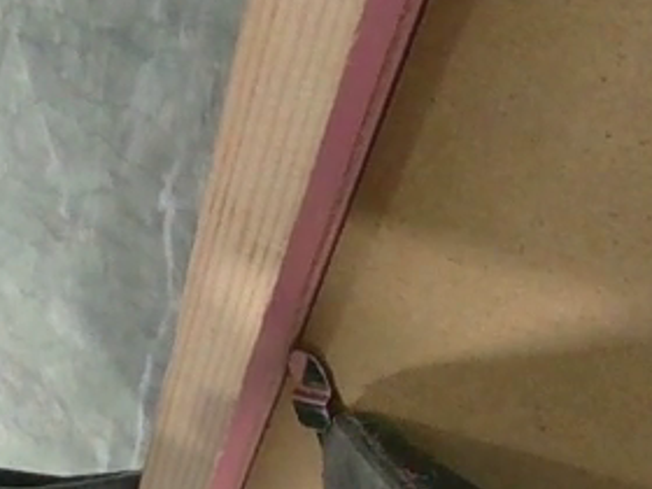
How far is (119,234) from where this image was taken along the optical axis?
0.198m

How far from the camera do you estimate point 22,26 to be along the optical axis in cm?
18.9

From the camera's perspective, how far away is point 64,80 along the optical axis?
186 mm

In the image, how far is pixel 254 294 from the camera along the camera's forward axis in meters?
0.139

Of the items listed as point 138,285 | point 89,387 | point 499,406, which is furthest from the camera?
point 89,387

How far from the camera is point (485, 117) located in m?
0.109

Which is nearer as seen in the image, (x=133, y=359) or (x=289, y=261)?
(x=289, y=261)

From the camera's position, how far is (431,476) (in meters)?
0.113

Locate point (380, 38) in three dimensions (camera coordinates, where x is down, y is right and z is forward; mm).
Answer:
(-21, 5, 109)

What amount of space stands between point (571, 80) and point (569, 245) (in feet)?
0.058

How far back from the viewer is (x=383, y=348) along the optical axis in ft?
0.442

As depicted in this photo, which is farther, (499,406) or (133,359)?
(133,359)

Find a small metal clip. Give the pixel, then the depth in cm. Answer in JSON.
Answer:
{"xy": [303, 387], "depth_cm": 15.0}

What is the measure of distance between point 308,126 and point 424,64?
1.5cm

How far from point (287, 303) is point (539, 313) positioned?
37 mm

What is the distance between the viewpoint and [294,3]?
0.364 feet

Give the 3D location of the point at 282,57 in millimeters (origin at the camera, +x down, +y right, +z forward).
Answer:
(-21, -5, 116)

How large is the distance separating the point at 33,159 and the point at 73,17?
0.044 m
